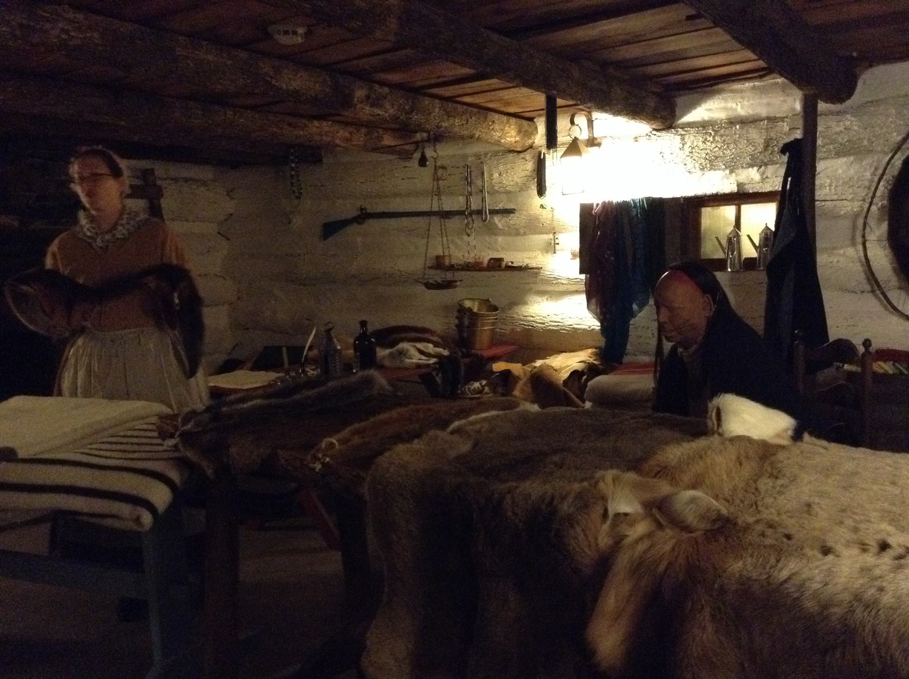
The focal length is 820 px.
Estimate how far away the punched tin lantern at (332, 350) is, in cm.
458.2
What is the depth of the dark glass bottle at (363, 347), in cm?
488.3
